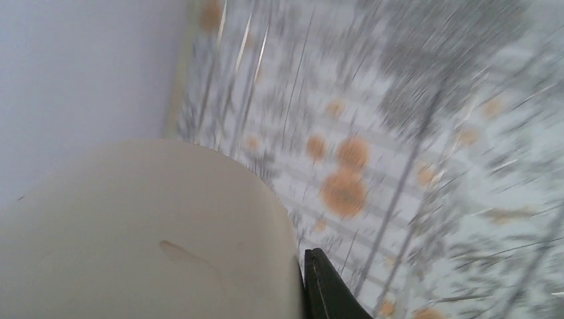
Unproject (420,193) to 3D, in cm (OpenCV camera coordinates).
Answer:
(12.2, 3.1, 25.5)

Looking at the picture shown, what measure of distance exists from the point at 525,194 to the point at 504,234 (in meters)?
0.036

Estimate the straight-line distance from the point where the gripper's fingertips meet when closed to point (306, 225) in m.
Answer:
0.219

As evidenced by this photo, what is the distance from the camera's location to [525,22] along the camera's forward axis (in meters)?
0.210

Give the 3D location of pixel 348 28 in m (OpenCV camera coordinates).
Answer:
(0.062, -0.122, 0.268)

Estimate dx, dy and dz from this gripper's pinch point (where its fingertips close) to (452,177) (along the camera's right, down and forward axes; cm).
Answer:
(14.2, -1.8, 14.7)

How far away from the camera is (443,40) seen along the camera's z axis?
0.770ft

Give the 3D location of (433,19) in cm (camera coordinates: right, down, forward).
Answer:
(12.5, -11.5, 23.6)

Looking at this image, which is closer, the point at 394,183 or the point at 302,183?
the point at 394,183

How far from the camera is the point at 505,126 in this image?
0.222m

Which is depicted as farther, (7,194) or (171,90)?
(171,90)

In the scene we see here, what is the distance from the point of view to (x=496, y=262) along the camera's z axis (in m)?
0.234

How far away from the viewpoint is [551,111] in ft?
0.683

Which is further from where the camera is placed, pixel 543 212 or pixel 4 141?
pixel 4 141

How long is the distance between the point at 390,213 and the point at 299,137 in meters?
0.117

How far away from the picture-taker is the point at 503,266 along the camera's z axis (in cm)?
23.2

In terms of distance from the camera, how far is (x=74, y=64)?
0.892ft

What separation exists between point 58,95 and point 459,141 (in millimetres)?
365

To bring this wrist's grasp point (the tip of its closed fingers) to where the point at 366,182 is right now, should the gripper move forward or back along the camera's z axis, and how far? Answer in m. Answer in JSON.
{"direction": "forward", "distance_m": 0.181}

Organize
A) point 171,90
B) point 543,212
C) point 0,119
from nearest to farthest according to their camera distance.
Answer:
point 543,212
point 0,119
point 171,90

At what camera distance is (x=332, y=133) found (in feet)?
0.939

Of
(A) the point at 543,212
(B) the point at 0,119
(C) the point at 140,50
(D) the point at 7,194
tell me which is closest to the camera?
(A) the point at 543,212

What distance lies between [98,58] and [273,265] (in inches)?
12.20

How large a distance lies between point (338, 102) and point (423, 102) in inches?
2.97

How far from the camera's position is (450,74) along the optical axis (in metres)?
0.235

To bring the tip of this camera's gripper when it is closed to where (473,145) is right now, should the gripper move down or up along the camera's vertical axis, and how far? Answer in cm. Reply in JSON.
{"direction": "up", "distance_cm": 4.5}

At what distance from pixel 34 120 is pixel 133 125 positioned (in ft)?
0.338
